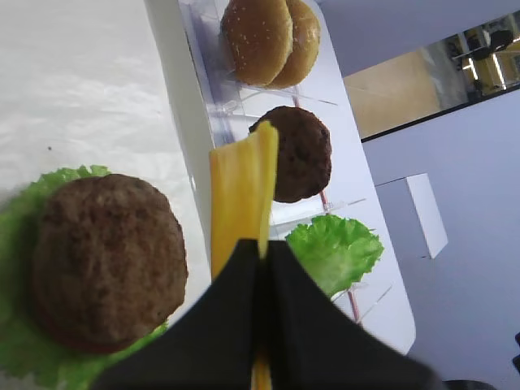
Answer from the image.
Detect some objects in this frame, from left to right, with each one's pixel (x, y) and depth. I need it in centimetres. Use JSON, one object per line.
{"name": "green lettuce leaf", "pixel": [25, 350], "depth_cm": 18.3}
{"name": "white tray", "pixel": [81, 83], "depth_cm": 27.2}
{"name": "brown burger patty", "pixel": [110, 266], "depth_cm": 20.6}
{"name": "white tray", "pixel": [231, 106], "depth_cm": 40.0}
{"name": "brown burger patty", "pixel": [305, 149], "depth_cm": 35.4}
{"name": "green lettuce leaf", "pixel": [335, 251], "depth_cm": 36.2}

